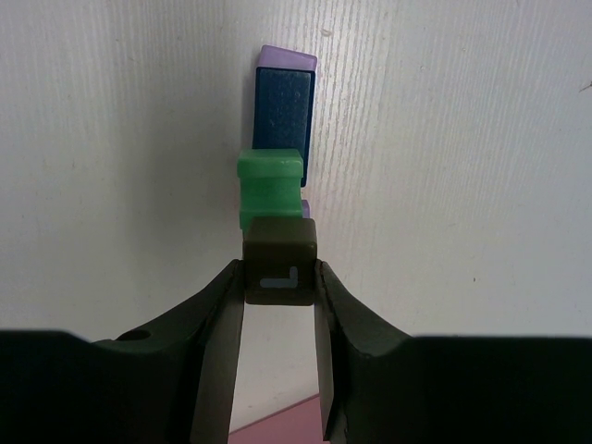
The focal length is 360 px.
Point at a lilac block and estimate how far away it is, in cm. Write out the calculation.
Position in the image: (272, 57)
Endpoints: (260, 55), (317, 61)
Span in pixels = sqrt((317 - 260)^2 + (61 - 55)^2) = 57 px
Real span ≈ 3.0 cm
Distance = focal length * real span / span in pixels = 360 * 3.0 / 57 = 18.9 cm
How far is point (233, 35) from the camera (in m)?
0.21
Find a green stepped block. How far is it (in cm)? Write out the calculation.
Position in the image: (270, 173)
Endpoints: (241, 191), (300, 188)
Span in pixels = sqrt((300 - 241)^2 + (191 - 188)^2) = 59 px
Real span ≈ 2.8 cm
Distance = focal length * real span / span in pixels = 360 * 2.8 / 59 = 17.1 cm
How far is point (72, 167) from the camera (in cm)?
22.7
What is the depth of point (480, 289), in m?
0.28
